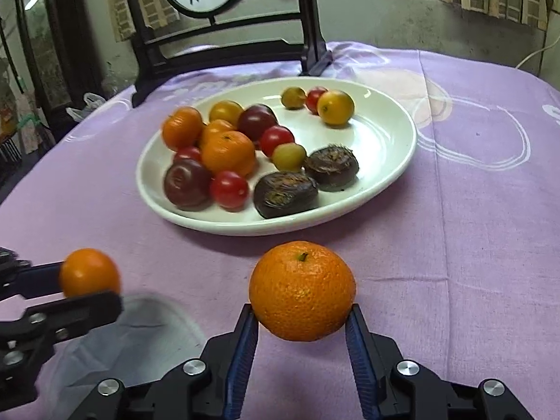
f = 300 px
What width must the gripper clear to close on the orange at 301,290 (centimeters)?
around 4.2 centimeters
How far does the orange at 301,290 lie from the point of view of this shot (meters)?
around 0.106 meters
